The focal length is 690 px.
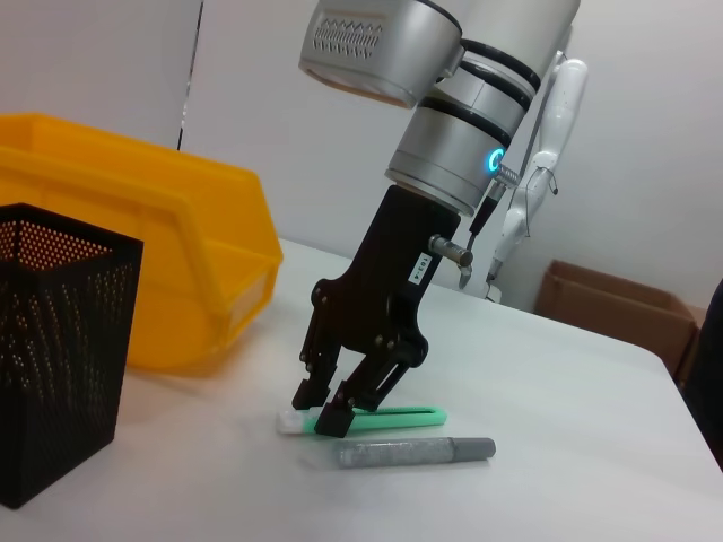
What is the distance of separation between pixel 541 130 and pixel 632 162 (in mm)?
584

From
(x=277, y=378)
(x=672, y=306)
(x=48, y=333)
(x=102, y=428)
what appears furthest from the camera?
(x=672, y=306)

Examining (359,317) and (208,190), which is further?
(208,190)

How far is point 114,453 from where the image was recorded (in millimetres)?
351

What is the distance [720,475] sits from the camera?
49.7 centimetres

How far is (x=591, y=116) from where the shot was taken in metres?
2.53

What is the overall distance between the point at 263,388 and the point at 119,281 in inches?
6.37

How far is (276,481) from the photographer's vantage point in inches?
14.22

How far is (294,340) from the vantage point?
54.5cm

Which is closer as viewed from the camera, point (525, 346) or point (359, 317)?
point (359, 317)

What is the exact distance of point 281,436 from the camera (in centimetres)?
40.4

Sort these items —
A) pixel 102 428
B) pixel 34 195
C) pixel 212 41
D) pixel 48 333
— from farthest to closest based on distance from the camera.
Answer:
pixel 212 41 → pixel 34 195 → pixel 102 428 → pixel 48 333

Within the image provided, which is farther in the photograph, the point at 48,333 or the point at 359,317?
the point at 359,317

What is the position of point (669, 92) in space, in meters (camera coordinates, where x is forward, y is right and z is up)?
(2.456, 1.113, 0.645)

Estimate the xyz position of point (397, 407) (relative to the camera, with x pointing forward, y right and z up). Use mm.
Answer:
(454, 28, -88)

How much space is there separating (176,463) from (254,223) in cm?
21.9

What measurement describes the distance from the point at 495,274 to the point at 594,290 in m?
0.36

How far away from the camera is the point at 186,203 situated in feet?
1.29

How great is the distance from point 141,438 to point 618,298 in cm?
221.7

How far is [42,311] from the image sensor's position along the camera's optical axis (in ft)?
0.89

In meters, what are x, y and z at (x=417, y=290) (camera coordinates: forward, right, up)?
(0.367, 0.034, -0.009)

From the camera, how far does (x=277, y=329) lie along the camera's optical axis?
0.56m

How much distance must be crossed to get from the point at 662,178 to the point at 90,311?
8.513 feet
